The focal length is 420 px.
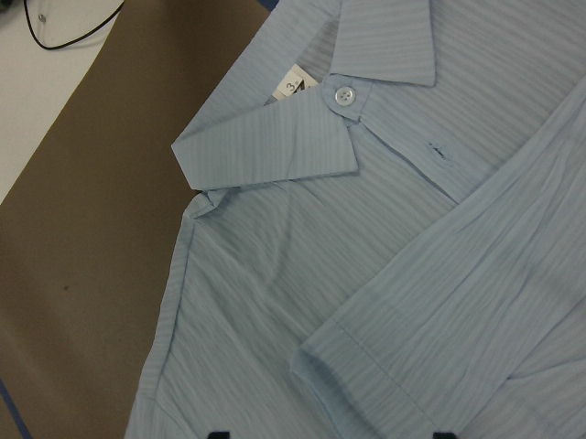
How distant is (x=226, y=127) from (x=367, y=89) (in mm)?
99

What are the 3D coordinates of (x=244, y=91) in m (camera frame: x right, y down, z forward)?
(-0.035, -0.089, 0.296)

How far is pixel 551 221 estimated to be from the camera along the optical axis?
0.215 meters

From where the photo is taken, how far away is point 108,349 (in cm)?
32.8

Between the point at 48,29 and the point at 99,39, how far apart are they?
9.7cm

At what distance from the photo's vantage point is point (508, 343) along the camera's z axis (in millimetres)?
219

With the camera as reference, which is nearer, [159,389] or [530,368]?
[530,368]

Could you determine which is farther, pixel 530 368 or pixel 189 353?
pixel 189 353

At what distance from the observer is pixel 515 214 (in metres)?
0.222

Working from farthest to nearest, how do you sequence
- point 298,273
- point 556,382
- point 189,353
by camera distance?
point 189,353 → point 298,273 → point 556,382

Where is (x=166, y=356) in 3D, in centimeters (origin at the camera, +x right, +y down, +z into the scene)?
(-9.2, 10.0, 30.6)

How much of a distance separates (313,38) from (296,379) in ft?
0.719

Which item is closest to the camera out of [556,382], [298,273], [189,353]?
[556,382]

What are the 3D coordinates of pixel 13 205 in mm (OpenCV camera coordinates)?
(-256, -12, 385)

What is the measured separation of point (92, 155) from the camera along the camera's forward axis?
1.150ft

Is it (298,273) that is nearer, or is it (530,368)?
(530,368)

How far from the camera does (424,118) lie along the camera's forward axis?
0.246 m

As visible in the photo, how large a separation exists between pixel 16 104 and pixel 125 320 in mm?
407

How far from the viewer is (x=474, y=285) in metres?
0.228

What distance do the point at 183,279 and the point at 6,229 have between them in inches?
8.00

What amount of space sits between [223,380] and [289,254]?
97mm

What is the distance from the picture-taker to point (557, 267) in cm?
21.2

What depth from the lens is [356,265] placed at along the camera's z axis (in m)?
0.256
